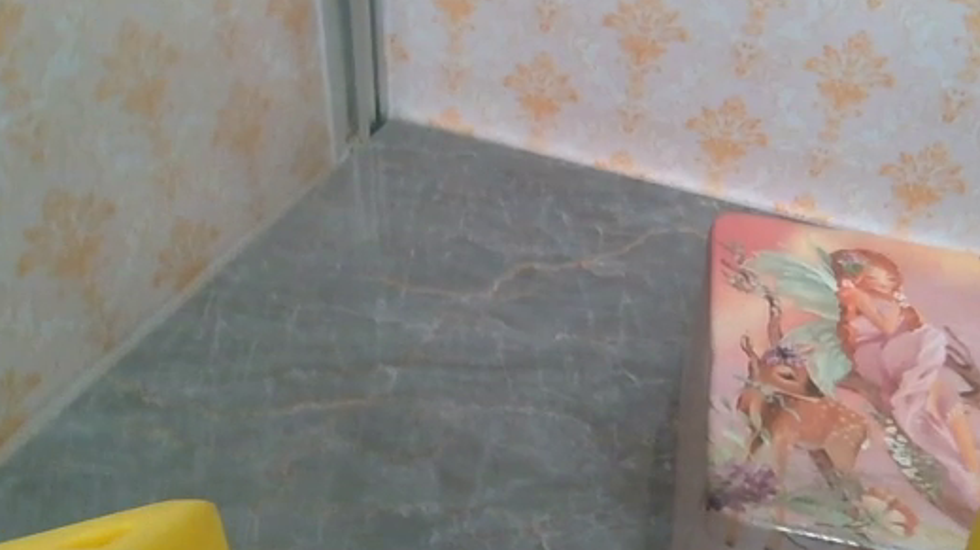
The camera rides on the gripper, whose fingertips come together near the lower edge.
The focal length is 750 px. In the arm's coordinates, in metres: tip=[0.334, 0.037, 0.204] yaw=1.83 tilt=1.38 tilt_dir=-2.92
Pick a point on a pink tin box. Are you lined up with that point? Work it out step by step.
Pink tin box: pixel (882, 388)
Spot straight below the gripper: below the image
Offset right in the image ≈ 0.125 m
Offset up in the image ≈ 0.143 m
Image right, in the arm's axes = (cos(yaw), sin(yaw)) = (cos(1.83), sin(1.83)) = (-0.256, 0.967)
Image up, in the arm's axes = (-sin(yaw), cos(yaw)) = (-0.967, -0.256)
Move = offset right × image right + offset up × image up = 0.125 × (-0.256, 0.967) + 0.143 × (-0.967, -0.256) = (-0.170, 0.084) m
New position = tip + move = (0.334, 0.037) + (-0.170, 0.084) = (0.164, 0.121) m
Length of the move = √((-0.170)² + 0.084²) = 0.190 m
Lined up (within 0.02 m)? 0.190 ≥ 0.02, so no
